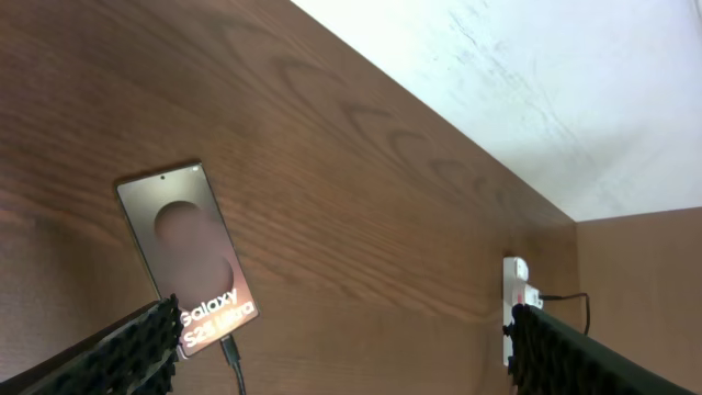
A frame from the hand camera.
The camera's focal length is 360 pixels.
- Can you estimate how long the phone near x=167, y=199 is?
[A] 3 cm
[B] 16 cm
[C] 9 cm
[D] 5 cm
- [B]
